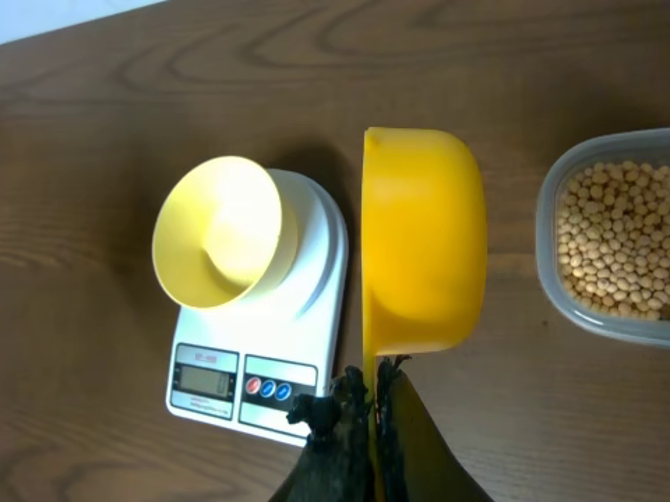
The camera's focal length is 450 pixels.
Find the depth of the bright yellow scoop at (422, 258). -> Depth: 9.3cm.
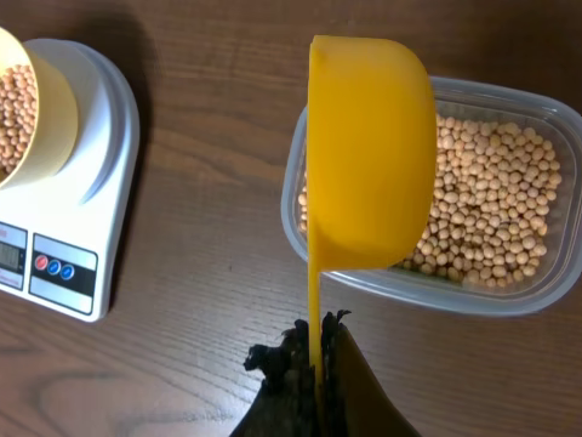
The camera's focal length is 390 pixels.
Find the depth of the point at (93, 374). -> Depth: 34.8cm.
